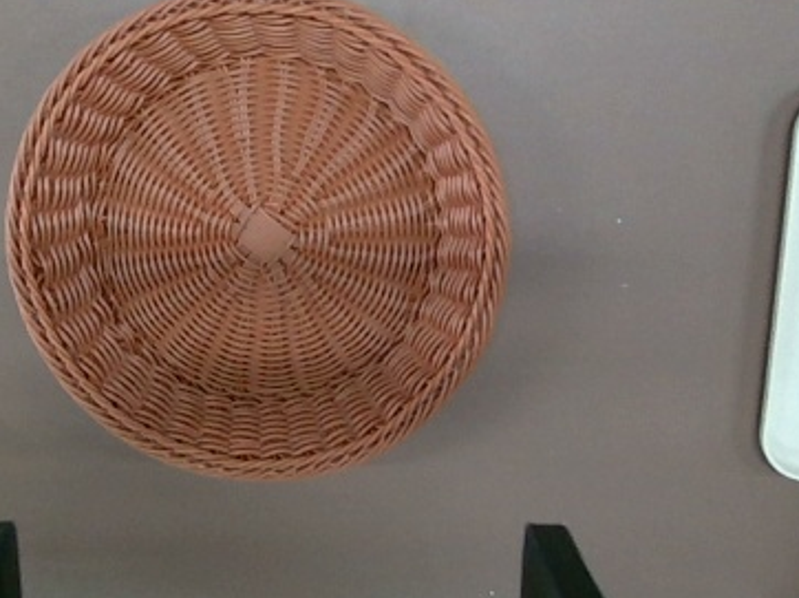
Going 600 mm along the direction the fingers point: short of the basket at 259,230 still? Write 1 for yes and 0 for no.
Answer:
0
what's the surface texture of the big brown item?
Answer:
It has a woven, wicker-like texture with strands radiating from the center.
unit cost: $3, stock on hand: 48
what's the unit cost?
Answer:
$3
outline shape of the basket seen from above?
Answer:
Round, roughly a circle
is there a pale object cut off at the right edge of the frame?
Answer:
Yes, part of a pale object shows at the right edge.
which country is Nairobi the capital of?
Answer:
Kenya
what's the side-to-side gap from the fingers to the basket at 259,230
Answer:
Left by 38 mm
